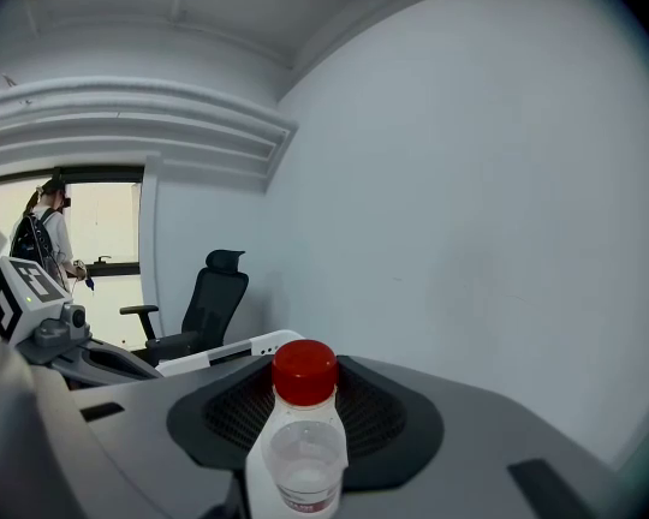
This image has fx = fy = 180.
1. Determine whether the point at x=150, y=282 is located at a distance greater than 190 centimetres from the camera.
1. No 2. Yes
1
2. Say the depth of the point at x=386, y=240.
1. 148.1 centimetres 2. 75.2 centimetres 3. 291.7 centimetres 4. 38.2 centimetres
2
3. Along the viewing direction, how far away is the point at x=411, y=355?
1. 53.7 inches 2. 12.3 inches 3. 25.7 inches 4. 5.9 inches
3
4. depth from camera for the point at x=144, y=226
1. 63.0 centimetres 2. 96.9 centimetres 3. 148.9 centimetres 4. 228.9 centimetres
2
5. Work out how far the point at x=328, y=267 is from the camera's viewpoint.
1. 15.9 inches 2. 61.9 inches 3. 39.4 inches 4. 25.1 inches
3
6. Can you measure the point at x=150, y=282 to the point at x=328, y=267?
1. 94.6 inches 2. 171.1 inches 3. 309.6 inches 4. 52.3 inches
4
